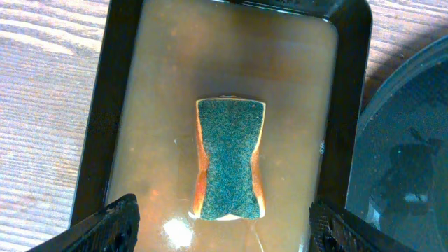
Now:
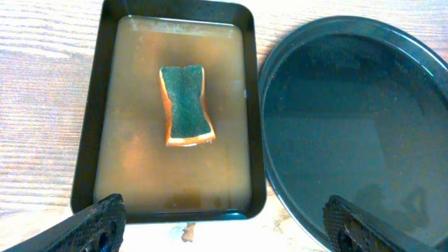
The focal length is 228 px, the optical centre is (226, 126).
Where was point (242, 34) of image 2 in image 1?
[339, 39]
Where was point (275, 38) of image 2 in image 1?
[392, 46]
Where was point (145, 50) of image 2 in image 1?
[180, 53]
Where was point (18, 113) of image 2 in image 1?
[8, 133]
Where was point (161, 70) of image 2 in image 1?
[198, 104]
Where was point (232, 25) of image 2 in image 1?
[325, 21]
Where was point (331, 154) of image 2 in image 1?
out of view
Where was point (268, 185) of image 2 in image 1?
out of view
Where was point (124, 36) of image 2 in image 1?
[151, 24]
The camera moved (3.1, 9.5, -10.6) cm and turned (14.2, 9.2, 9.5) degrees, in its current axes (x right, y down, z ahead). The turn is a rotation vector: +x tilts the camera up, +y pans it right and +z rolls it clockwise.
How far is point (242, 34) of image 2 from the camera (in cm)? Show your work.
Same point in image 1: (339, 39)
Lens distortion: small
Corrected for the turn = (339, 39) rotated by (-14.2, -9.2, -9.5) degrees = (282, 90)
Parallax in y = 90 - 34 = 56 px
Pixels from centre = 90 - 126 = -36 px
Depth = (focal length * move down - pixels from centre * move ahead) / parallax = (228 * 9.5 - (-36) * (-10.6)) / 56 = (2166 - 381.6) / 56 = 1784.4 / 56 = 31.9 cm
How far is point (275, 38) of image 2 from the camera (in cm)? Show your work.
Same point in image 1: (392, 46)
Lens distortion: small
Corrected for the turn = (392, 46) rotated by (-14.2, -9.2, -9.5) degrees = (325, 90)
Parallax in y = 90 - 38 = 52 px
Pixels from centre = 90 - 126 = -36 px
Depth = (focal length * move down - pixels from centre * move ahead) / parallax = (228 * 9.5 - (-36) * (-10.6)) / 52 = (2166 - 381.6) / 52 = 1784.4 / 52 = 34.3 cm
